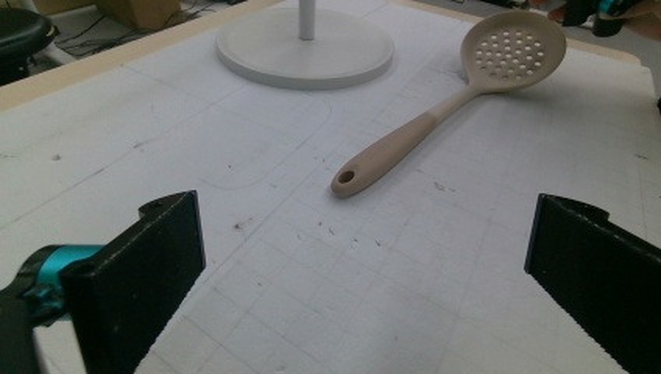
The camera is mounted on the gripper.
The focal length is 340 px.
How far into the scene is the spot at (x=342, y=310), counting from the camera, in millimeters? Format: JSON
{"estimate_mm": 180}

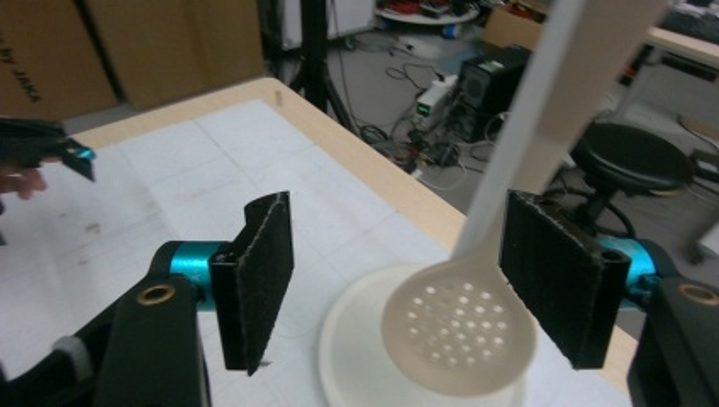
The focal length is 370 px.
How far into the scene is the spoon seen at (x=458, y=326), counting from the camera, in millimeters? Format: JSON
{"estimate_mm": 259}

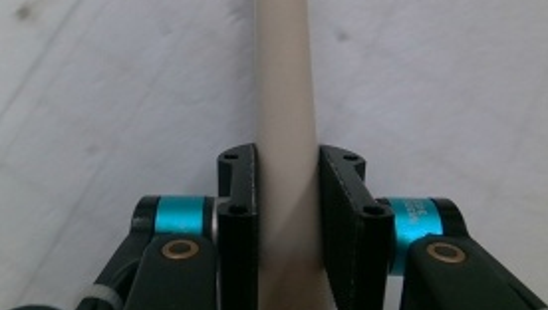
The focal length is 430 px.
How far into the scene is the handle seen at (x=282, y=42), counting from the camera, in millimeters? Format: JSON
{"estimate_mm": 96}

